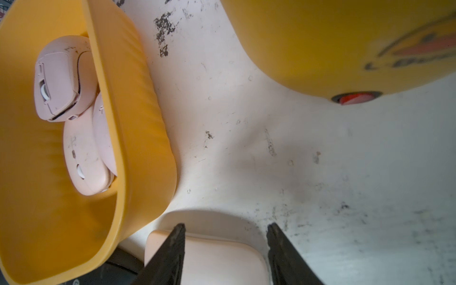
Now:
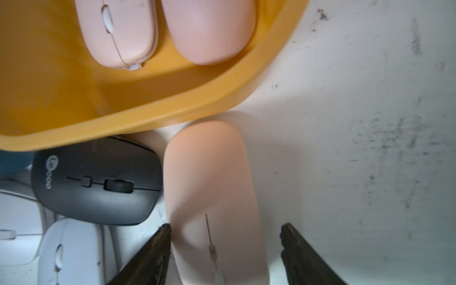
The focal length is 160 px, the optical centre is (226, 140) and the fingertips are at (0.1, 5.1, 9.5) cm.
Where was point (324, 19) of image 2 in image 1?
[210, 138]
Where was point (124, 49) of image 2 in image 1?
[93, 185]
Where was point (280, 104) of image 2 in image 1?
[194, 203]
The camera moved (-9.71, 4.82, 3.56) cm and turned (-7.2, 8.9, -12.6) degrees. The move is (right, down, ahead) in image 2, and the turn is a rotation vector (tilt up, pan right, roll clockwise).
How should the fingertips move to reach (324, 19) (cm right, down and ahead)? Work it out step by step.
In image 1: (210, 138)
Lens distortion: small
Without the rotation = (210, 138) rotated by (7.2, -8.9, 12.6) degrees = (187, 111)
Disparity in x = 187 - 324 = -137 px
Pixels from centre = 187 - 226 = -39 px
Depth = (focal length × move right - pixels from centre × move ahead) / disparity = (160 × (-9.71) - (-39) × 3.56) / (-137) = (-1553.6 - (-138.84)) / (-137) = -1414.76 / (-137) = 10.3 cm
Right of the camera ≈ 6.3 cm
Down from the camera ≈ -7.3 cm
Offset = (right, down, depth) - fingertips = (6.3, -7.3, 10.3) - (0.1, 5.1, 9.5) = (6.2, -12.4, 0.8) cm
If I closed now, would that point be between the fingertips? no
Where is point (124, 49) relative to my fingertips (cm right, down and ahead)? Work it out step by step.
In image 1: (93, 185)
Lens distortion: small, but non-square pixels can throw off triangulation
Depth ≈ 10.8 cm
Right of the camera ≈ -6.9 cm
Down from the camera ≈ -5.8 cm
Offset = (right, down, depth) - fingertips = (-6.9, -5.8, 10.8) - (0.1, 5.1, 9.5) = (-7.0, -10.9, 1.3) cm
If I closed now, would that point be between the fingertips? no
